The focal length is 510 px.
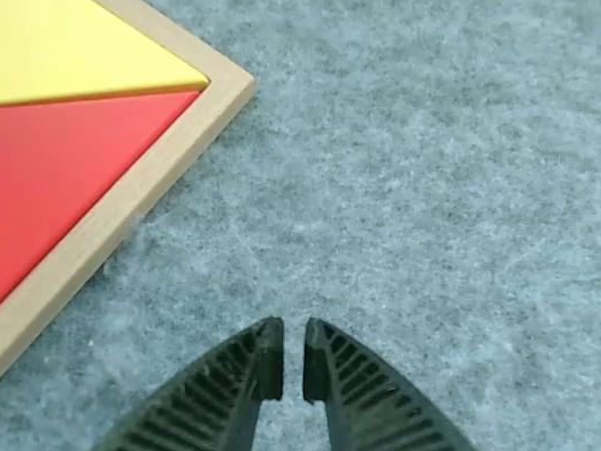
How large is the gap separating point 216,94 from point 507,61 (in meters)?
0.10

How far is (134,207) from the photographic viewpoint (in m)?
0.15

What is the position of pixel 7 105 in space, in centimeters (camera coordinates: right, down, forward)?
(-8.8, -3.6, 15.9)

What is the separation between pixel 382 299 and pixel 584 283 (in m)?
0.06

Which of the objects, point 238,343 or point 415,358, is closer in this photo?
point 238,343

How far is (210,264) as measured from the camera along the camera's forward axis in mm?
155

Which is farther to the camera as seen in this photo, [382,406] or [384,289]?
[384,289]

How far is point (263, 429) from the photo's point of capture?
0.14 meters

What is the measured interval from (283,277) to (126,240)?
4.8 cm

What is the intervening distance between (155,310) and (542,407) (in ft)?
0.38

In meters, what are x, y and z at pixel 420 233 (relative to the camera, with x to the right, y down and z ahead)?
(0.038, 0.003, 0.160)

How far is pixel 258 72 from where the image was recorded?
0.579 ft

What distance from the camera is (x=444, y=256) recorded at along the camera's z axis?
15.8 centimetres

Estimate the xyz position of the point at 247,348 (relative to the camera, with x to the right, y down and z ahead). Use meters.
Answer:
(-0.012, 0.027, 0.114)

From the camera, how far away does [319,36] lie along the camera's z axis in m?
0.18

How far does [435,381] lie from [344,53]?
0.11 m

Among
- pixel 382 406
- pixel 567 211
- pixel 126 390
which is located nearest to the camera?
pixel 382 406

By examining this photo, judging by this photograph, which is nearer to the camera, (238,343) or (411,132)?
(238,343)

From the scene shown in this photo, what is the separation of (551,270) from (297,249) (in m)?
0.08

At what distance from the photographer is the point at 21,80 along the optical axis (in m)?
0.16

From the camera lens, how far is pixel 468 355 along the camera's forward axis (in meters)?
0.15

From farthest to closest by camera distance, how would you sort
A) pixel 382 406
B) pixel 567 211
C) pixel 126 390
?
pixel 567 211, pixel 126 390, pixel 382 406

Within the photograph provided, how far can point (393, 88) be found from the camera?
176mm
